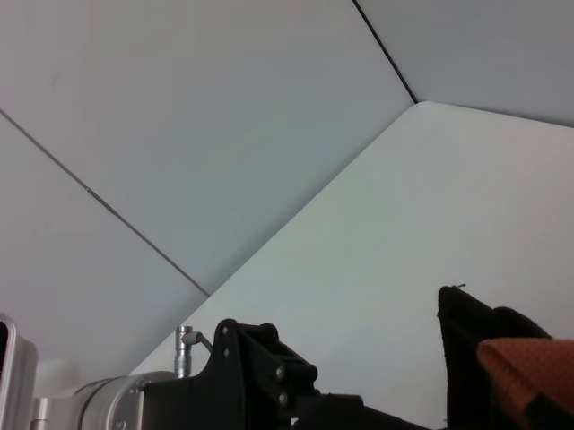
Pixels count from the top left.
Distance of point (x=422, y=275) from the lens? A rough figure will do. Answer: Estimated at 51 cm.
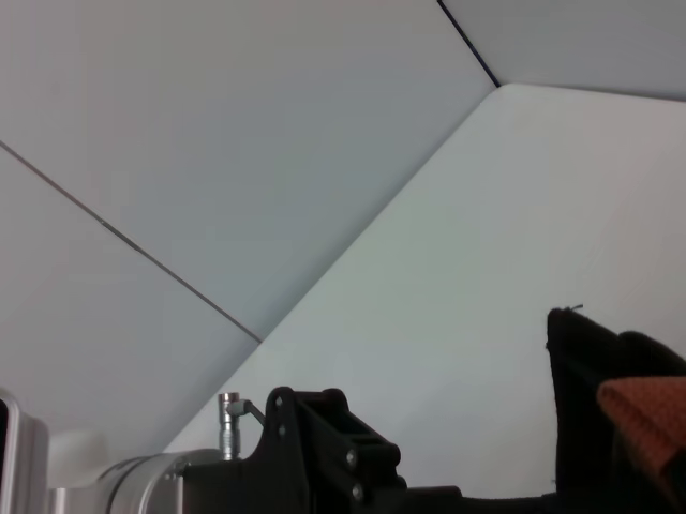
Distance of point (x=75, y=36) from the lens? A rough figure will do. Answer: Estimated at 57 cm.
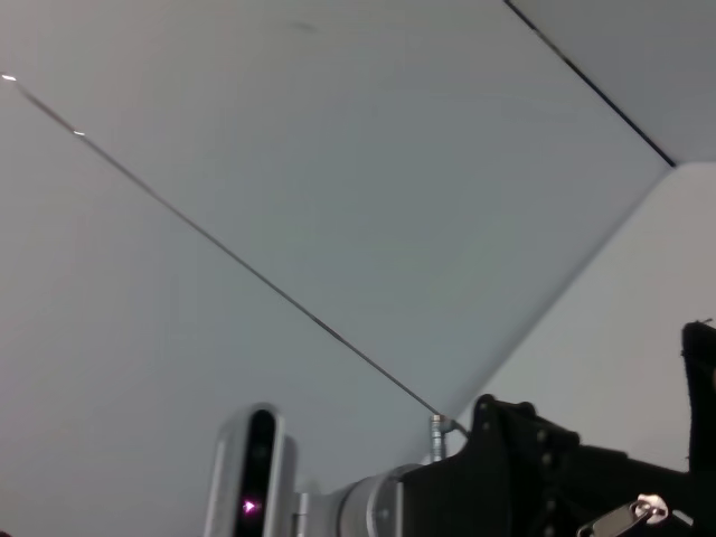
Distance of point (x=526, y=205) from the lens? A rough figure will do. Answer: Estimated at 79 cm.
